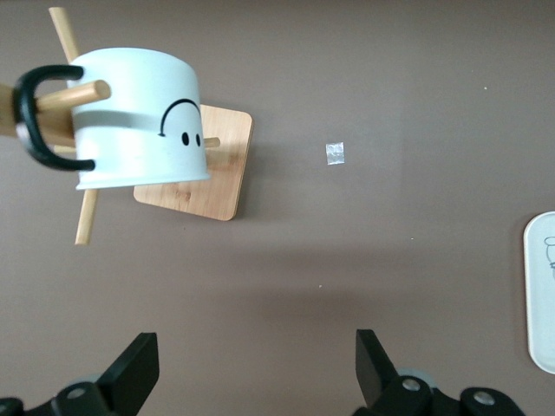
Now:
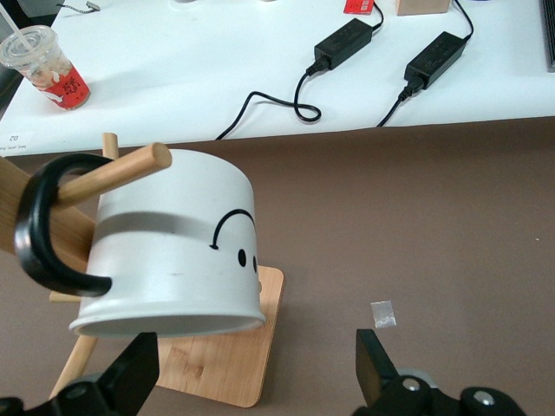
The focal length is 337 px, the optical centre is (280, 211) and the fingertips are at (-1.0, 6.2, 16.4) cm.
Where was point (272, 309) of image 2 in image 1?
[242, 149]
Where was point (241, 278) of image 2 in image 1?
[187, 154]
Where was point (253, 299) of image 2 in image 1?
[199, 167]
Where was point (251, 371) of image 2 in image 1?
[227, 196]
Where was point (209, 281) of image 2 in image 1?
[161, 160]
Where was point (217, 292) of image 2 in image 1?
[168, 167]
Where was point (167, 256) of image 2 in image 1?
[129, 145]
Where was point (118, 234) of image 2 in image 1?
[90, 127]
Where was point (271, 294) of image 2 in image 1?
[241, 135]
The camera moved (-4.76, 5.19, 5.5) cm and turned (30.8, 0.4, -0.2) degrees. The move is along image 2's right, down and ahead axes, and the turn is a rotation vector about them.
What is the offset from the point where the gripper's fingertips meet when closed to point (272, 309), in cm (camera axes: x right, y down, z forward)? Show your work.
Match in image 1: (242, 149)
Lens distortion: small
With the camera's turn undone = (242, 149) rotated by (-30.8, -0.4, 0.2) degrees = (238, 336)
Shift in x = 238 − 272 = -34 px
Pixels from centre = 238 − 280 = -42 px
Depth = (focal length × move right − pixels from centre × move ahead) ÷ shift = (337 × (-4.76) − (-42) × 5.5) ÷ (-34) = (-1604.12 − (-231)) ÷ (-34) = -1373.12 ÷ (-34) = 40.4 cm
Right of the camera = (x − centre x) × depth ÷ focal length = (272 − 280) × 40.4 ÷ 337 = -1.0 cm
Down from the camera = (y − centre y) × depth ÷ focal length = (309 − 211) × 40.4 ÷ 337 = 11.7 cm
Offset = (right, down, depth) − fingertips = (-1.0, 11.7, 40.4) − (-1.0, 6.2, 16.4) = (0.0, 5.5, 24.0) cm
Between the fingers? no
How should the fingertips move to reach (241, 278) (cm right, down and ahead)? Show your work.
Match in image 1: (187, 154)
Lens distortion: small
With the camera's turn undone = (187, 154) rotated by (-30.8, -0.4, 0.2) degrees = (179, 341)
Shift in y = 341 − 278 = 63 px
Pixels from centre = 341 − 211 = 130 px
Depth = (focal length × move down − pixels from centre × move ahead) ÷ shift = (337 × 5.19 − 130 × 5.5) ÷ 63 = (1749.03 − 715) ÷ 63 = 1034.03 ÷ 63 = 16.4 cm
Right of the camera = (x − centre x) × depth ÷ focal length = (241 − 280) × 16.4 ÷ 337 = -1.9 cm
Down from the camera = (y − centre y) × depth ÷ focal length = (278 − 211) × 16.4 ÷ 337 = 3.3 cm
Offset = (right, down, depth) − fingertips = (-1.9, 3.3, 16.4) − (-1.0, 6.2, 16.4) = (-0.9, -2.9, 0.0) cm
Between the fingers? no
